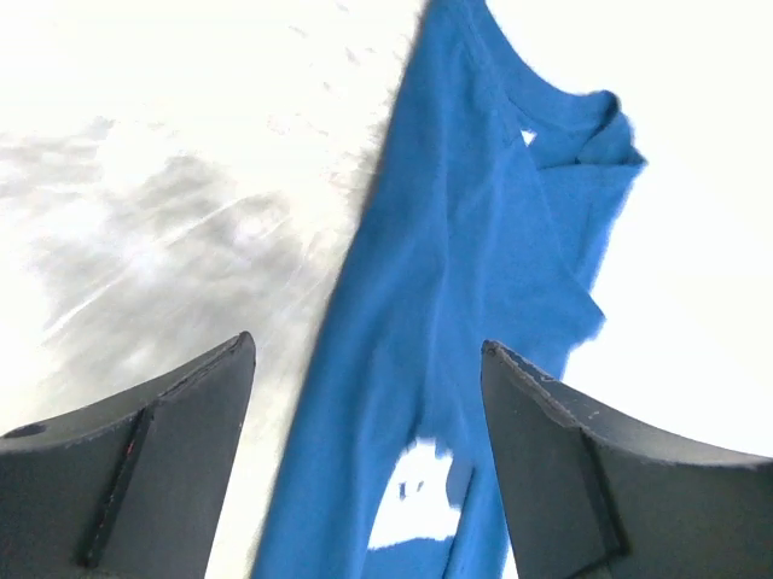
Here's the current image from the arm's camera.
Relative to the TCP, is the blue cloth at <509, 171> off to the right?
yep

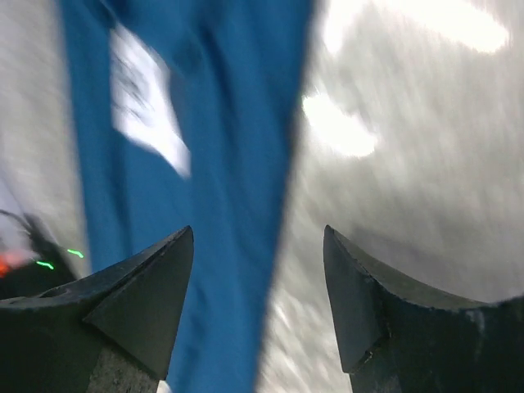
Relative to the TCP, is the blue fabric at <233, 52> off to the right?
nope

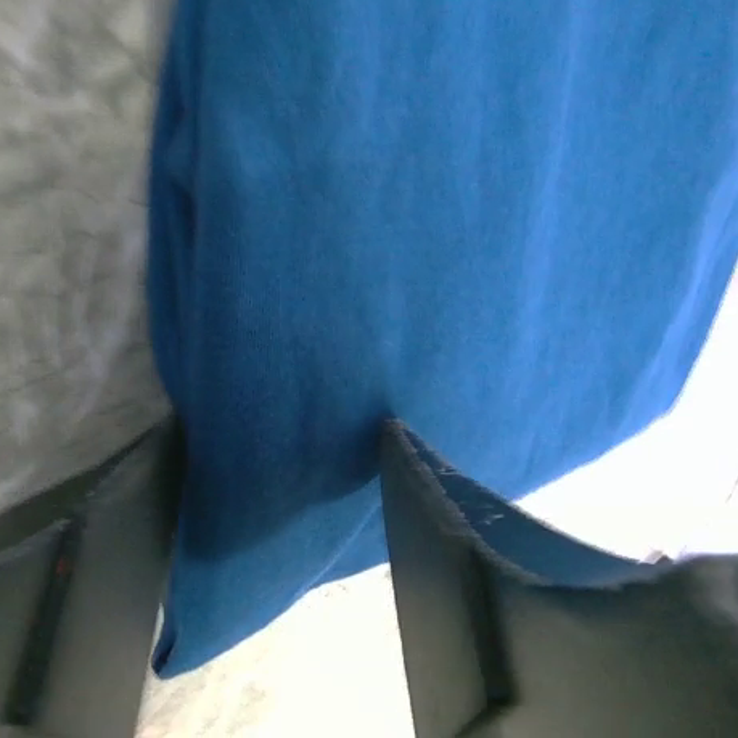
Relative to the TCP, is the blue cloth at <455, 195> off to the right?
yep

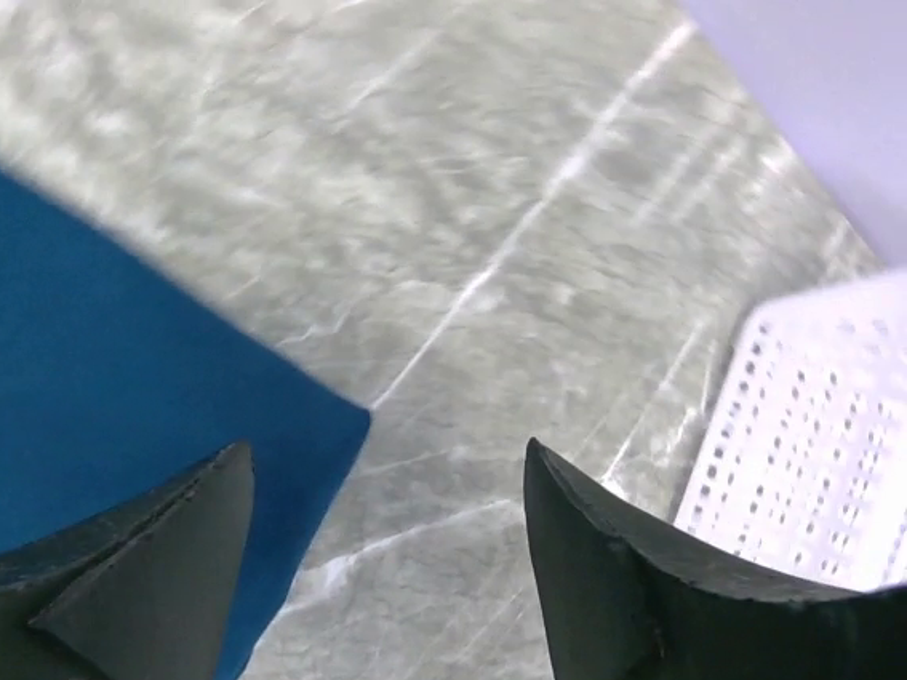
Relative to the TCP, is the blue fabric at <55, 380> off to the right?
nope

